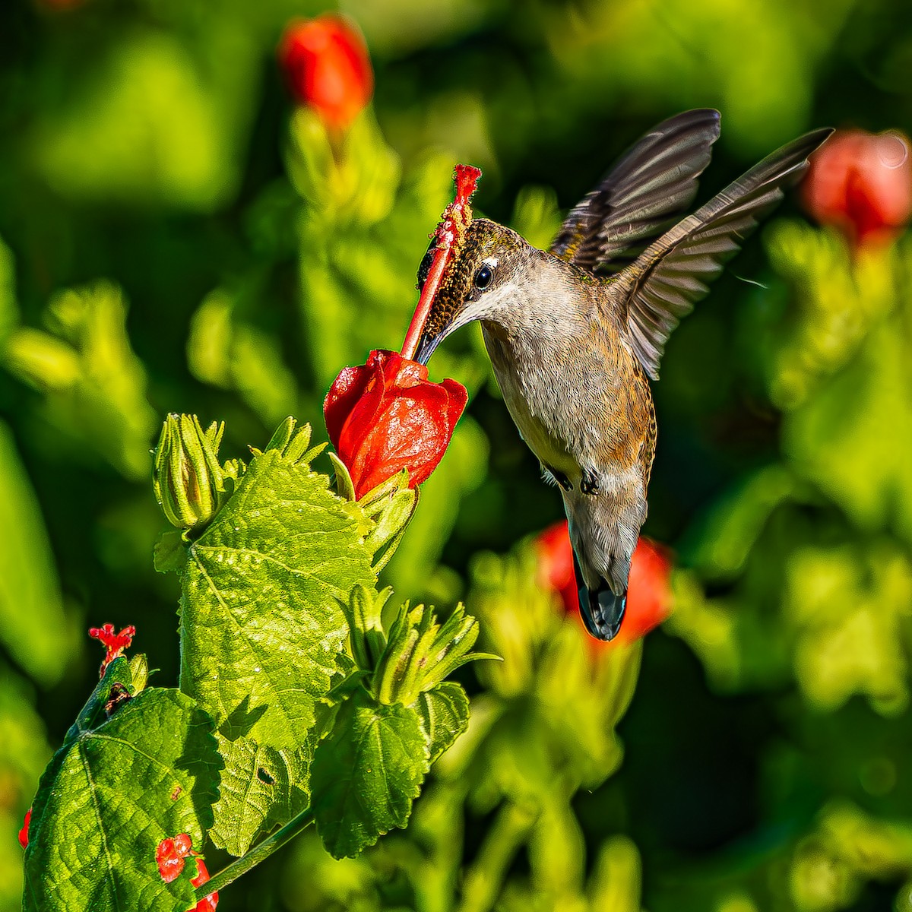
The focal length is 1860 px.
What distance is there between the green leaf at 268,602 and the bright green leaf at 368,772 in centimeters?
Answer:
3.4
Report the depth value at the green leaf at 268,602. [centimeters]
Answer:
30.6
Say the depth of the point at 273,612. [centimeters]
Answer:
30.7
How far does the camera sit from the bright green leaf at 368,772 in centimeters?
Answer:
29.3
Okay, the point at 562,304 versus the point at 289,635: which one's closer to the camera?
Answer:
point at 289,635
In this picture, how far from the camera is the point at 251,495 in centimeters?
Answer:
31.1
